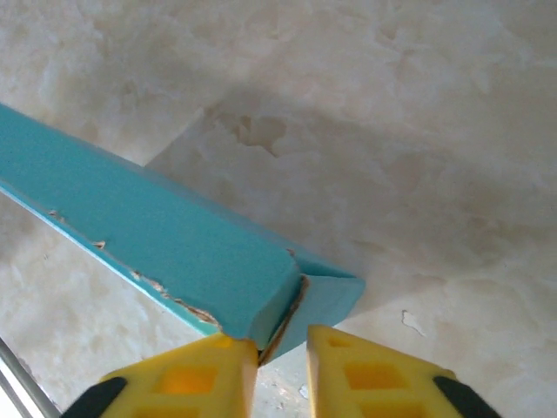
**If I'm looking through this camera, how far away is the spot at pixel [253, 181], in centimeters? Format: JSON**
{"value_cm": 24.8}

**If I'm looking through this camera, how far away is the spot at pixel [507, 222], in centimeters? Format: JSON**
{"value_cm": 18.6}

**If I'm looking through this camera, how far away is the spot at pixel [451, 241], in centimeters? Format: JSON**
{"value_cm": 19.5}

**If I'm looking through this camera, how far away is the spot at pixel [27, 48], in centimeters? Format: JSON**
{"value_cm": 38.0}

**If I'm looking through this camera, how far away is the spot at pixel [486, 291], in centimeters? Format: JSON**
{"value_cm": 18.5}

**If I'm looking through this camera, how far away is the spot at pixel [288, 205], in centimeters? Format: JSON**
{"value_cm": 23.5}

